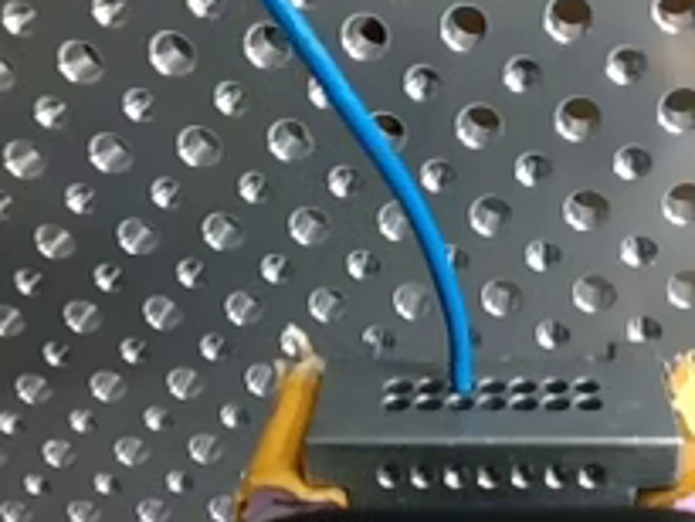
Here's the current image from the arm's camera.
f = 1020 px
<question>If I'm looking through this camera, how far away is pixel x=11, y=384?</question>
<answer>267 mm</answer>
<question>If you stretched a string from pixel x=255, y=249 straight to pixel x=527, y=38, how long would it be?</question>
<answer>77 mm</answer>
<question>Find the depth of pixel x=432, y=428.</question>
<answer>111 mm</answer>
